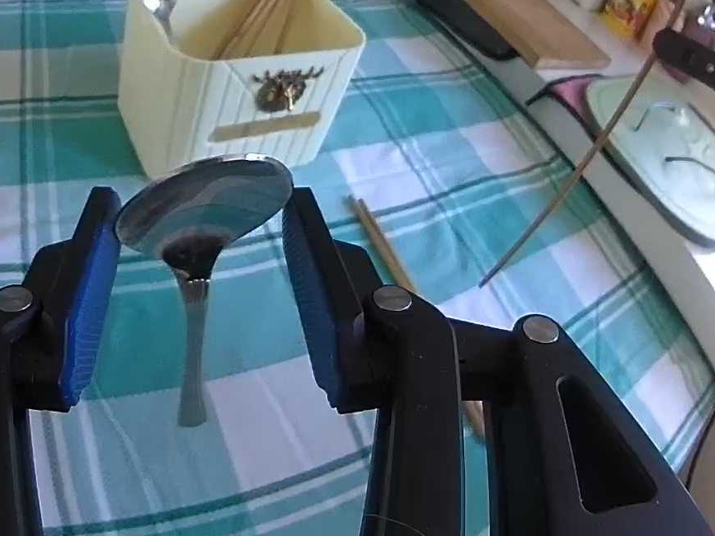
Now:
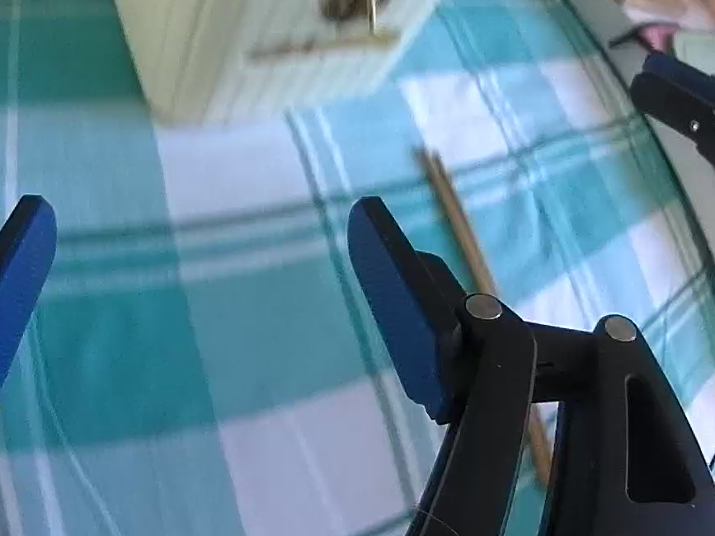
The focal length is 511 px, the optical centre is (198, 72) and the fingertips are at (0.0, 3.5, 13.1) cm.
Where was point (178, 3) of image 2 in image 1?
[161, 107]
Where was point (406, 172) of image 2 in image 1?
[338, 215]
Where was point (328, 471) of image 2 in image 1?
[290, 415]
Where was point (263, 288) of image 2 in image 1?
[233, 289]
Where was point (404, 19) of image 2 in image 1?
[320, 104]
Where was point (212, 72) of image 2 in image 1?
[187, 152]
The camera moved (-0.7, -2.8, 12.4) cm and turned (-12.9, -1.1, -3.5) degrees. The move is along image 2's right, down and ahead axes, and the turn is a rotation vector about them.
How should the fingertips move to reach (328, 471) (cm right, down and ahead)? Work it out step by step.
Match in image 1: (290, 415)
Lens distortion: too large to triangulate
Depth by eye: about 16.8 cm
Right of the camera: about 5.7 cm
Down from the camera: about 17.6 cm
From the fingertips = (right, down, depth) - fingertips = (5.7, 17.6, 16.8) - (0.0, 3.5, 13.1) = (5.7, 14.1, 3.7) cm
Would closing now pinch that exact spot? no
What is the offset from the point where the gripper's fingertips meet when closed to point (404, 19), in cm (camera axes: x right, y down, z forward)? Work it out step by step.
Match in image 1: (320, 104)
Lens distortion: too large to triangulate
Depth by eye: about 25.3 cm
Right of the camera: about 10.9 cm
Down from the camera: about -2.8 cm
From the fingertips = (right, down, depth) - fingertips = (10.9, -2.8, 25.3) - (0.0, 3.5, 13.1) = (10.9, -6.3, 12.2) cm
Would closing now pinch that exact spot? no
